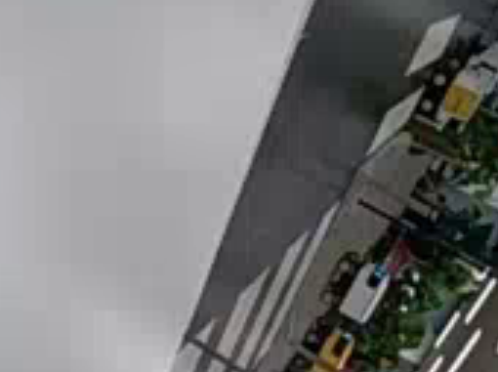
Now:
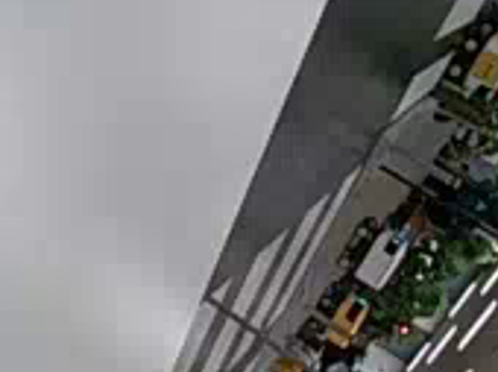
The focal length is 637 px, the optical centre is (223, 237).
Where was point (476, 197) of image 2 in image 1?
[454, 228]
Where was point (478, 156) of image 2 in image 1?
[454, 187]
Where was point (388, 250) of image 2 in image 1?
[370, 283]
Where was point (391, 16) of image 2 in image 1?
[360, 55]
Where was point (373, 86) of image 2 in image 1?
[349, 122]
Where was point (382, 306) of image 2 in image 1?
[367, 339]
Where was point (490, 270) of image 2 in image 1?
[472, 299]
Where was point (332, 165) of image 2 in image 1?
[310, 201]
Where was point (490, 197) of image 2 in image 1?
[468, 227]
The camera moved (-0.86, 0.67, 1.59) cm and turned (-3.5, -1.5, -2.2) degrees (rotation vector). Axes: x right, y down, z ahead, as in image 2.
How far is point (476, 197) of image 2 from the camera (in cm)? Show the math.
In image 1: (454, 228)
Lens distortion: small
With the camera's turn undone = (454, 228) rotated by (3.5, 1.5, 2.2) degrees = (475, 198)
Parallax in x = 475 - 476 = -1 px, too small to triangulate
Estimated depth ≈ 765.1 cm
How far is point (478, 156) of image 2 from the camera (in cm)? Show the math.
In image 1: (454, 187)
Lens distortion: small
With the camera's turn undone = (454, 187) rotated by (3.5, 1.5, 2.2) degrees = (477, 156)
Parallax in x = 477 - 478 = -1 px, too small to triangulate
Estimated depth ≈ 763.2 cm
